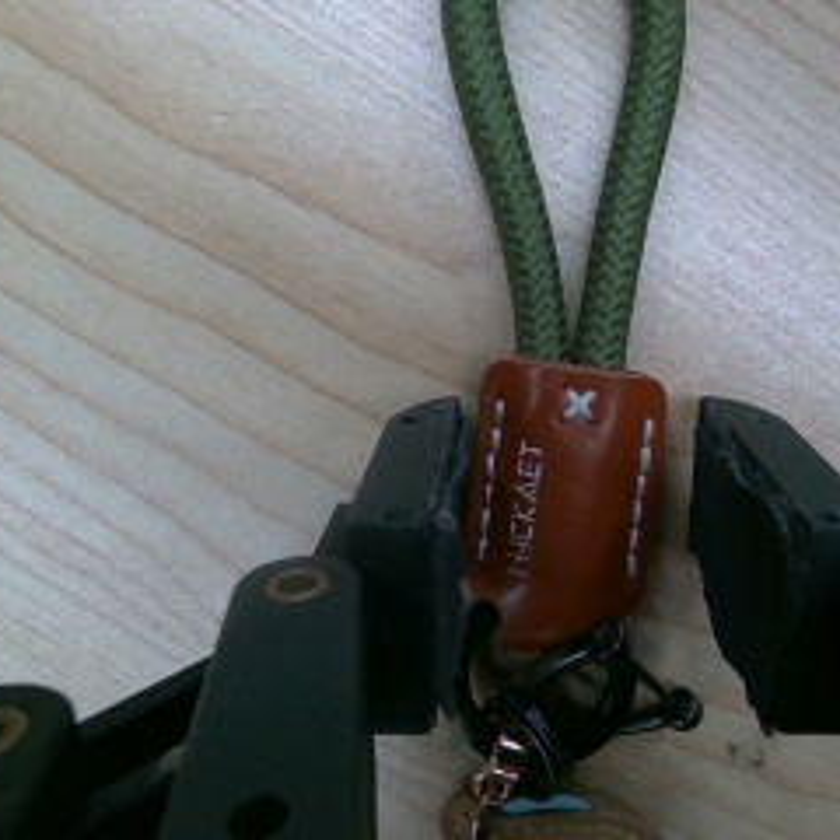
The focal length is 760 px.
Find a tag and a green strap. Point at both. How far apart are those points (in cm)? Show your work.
Tag: pixel (568, 421), depth ≈ 8.2 cm
Green strap: pixel (533, 253), depth ≈ 9.9 cm
Offset in the image plane ≈ 2.2 cm
Depth offset = 9.9 - 8.2 = 1.7 cm
Total distance = sqrt(offset in the image plane^2 + depth offset^2) = sqrt(2.2^2 + 1.7^2) = 2.8 cm
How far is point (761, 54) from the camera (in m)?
0.103
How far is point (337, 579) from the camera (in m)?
0.068
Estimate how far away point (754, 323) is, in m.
0.108
